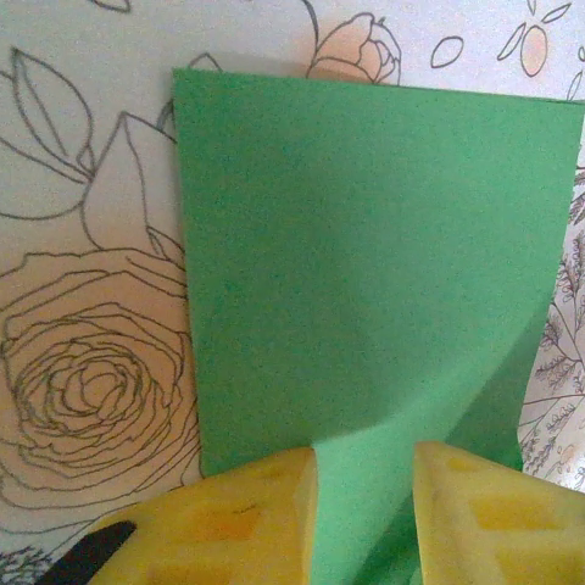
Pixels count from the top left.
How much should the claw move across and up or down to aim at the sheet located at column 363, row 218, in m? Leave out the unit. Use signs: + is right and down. +0.000, -0.048
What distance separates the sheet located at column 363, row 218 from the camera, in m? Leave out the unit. 0.080
